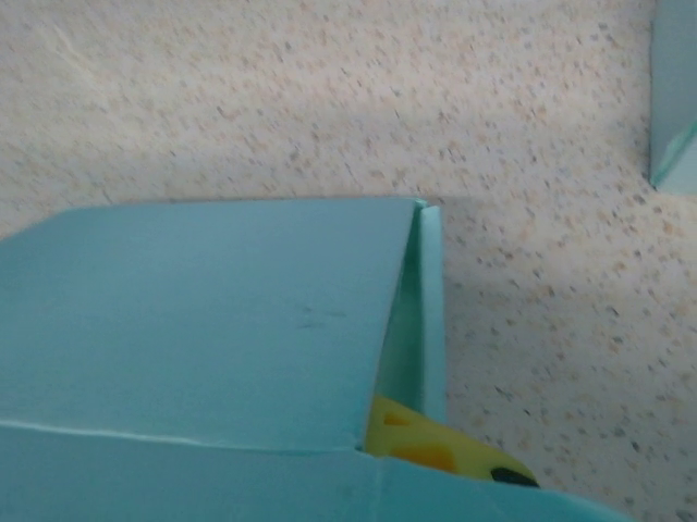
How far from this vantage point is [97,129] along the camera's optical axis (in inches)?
9.74

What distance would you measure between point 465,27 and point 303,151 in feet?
0.380

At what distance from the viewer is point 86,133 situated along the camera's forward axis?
24.7 cm

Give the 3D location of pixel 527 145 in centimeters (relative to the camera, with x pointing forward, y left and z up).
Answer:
(19.3, -8.1, 5.5)

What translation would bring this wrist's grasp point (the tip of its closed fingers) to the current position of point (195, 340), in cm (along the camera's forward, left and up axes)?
(0.8, 3.8, 1.7)

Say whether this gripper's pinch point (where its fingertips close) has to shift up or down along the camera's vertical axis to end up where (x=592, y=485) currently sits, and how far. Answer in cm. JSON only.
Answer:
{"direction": "down", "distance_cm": 3.5}

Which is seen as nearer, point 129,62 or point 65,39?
point 129,62

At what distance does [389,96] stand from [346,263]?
12.6 cm

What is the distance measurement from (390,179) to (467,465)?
15.1cm

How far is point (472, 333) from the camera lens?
0.527 ft

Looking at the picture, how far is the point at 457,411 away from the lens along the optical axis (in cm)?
14.9

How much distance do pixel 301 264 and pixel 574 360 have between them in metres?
0.102

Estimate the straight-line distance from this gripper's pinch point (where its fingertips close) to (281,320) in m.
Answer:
0.031

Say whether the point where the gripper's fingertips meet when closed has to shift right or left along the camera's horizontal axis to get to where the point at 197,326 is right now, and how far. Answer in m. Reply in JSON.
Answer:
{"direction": "left", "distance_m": 0.040}

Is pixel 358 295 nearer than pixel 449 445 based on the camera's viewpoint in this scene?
No

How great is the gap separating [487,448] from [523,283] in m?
0.109

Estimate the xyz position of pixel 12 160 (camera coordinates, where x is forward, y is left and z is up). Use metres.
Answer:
(0.248, 0.199, 0.062)

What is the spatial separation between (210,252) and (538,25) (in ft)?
0.683

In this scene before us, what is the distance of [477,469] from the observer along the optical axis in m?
0.063

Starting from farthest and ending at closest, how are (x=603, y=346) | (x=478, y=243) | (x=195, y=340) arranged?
1. (x=478, y=243)
2. (x=603, y=346)
3. (x=195, y=340)

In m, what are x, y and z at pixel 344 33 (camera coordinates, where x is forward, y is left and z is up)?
(0.248, 0.003, 0.136)

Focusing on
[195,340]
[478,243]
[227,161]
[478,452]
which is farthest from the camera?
[227,161]

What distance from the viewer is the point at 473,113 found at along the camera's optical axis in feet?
0.675

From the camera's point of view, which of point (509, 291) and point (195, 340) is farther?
point (509, 291)

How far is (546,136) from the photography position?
7.60 inches

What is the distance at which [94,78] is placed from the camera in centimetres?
26.9

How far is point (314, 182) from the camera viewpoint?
0.669ft
